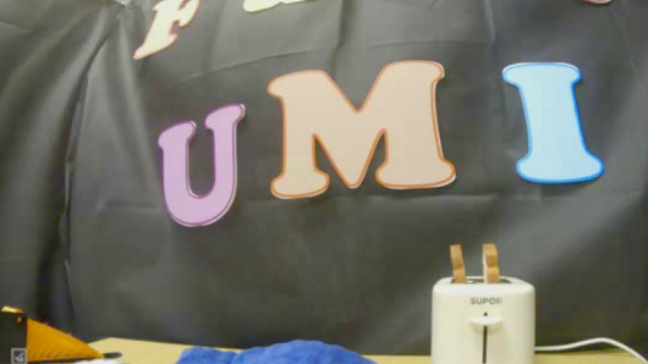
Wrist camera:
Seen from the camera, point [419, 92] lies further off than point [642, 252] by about 308mm.
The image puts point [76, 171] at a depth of 1099mm.
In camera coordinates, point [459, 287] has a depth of 416mm.
